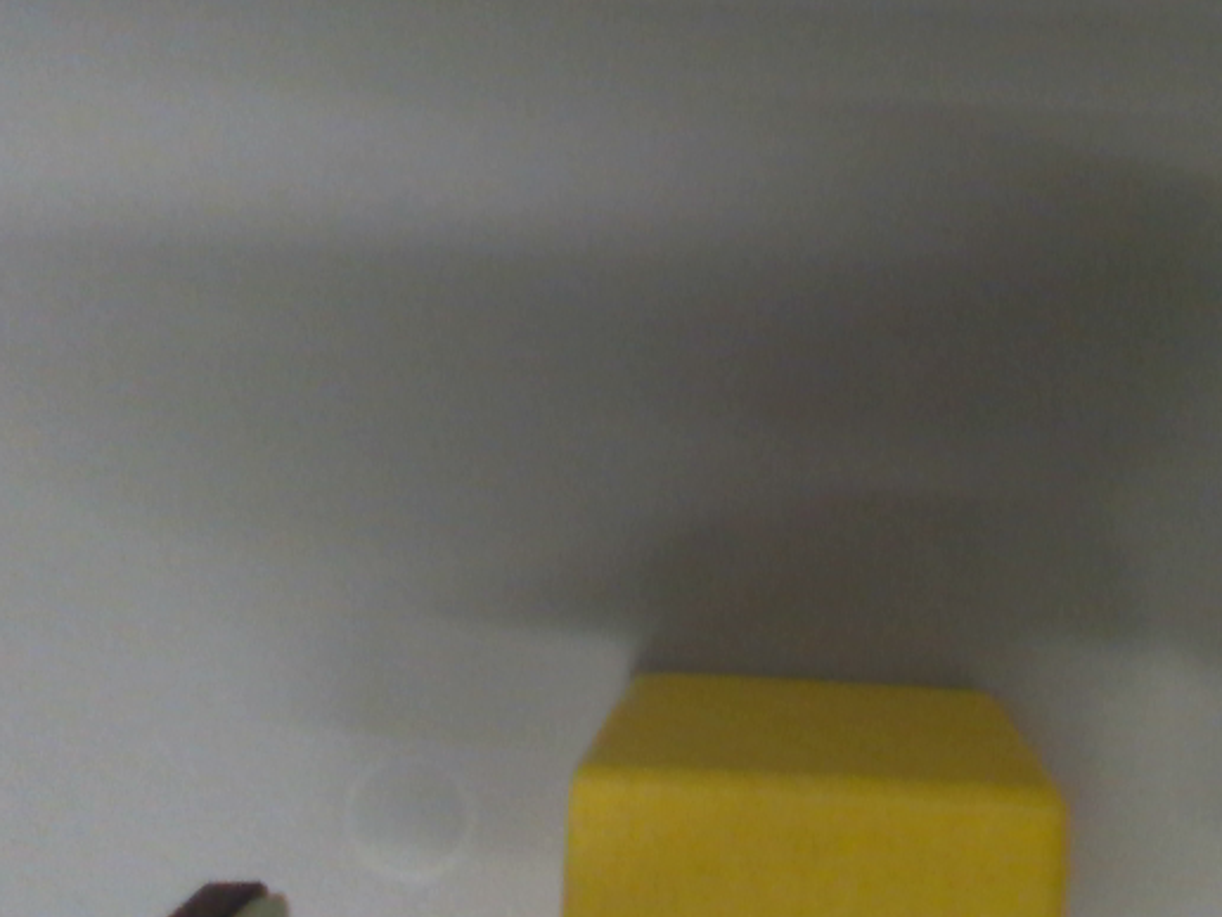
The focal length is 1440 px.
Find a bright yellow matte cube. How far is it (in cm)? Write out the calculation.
Location: (815, 821)
Edges: (569, 810), (1066, 810)
Apparent size = 1066 - 569 = 497 px
Actual size ≈ 4.5 cm
Distance = focal length * actual size / apparent size = 1440 * 4.5 / 497 = 13.0 cm
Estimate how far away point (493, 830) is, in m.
0.17
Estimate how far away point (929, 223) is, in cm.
17.2
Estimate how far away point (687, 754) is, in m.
0.14
